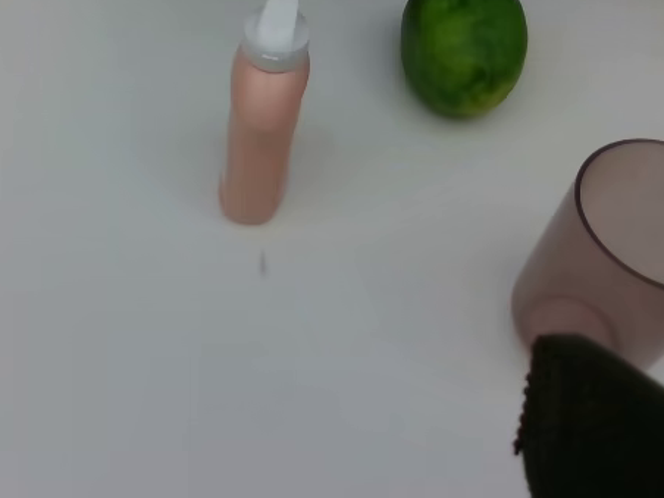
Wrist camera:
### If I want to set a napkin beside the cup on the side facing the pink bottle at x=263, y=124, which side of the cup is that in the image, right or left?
left

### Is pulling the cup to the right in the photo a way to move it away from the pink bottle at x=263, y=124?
yes

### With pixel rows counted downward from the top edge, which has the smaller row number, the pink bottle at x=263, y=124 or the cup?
the pink bottle

